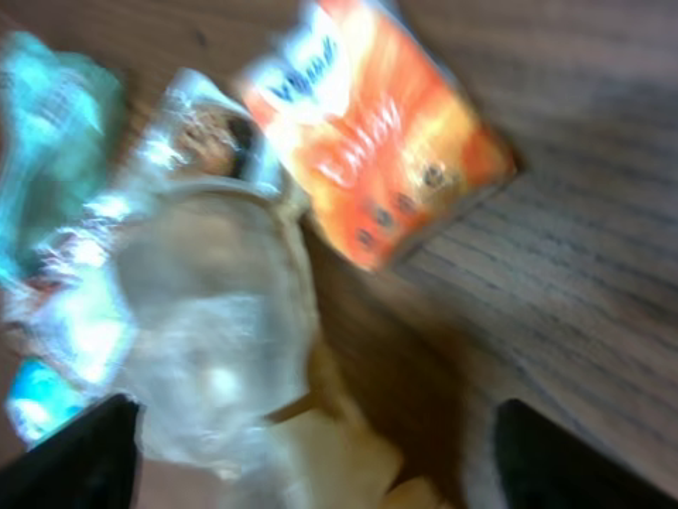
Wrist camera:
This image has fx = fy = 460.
The orange packet seen at (386,147) lies ahead of the gripper tips, along the gripper axis, by 5.4cm.
In the tool frame, the pale green packet seen at (57,91) is offset from the fingertips by 12.3cm to the left, 5.2cm up and 14.4cm forward.
With respect to the gripper tips, the lateral displacement of the orange packet seen at (386,147) is 1.6cm to the right.
In the gripper's frame, the orange packet seen at (386,147)'s up/down displacement from the approach line is 4.5cm up.
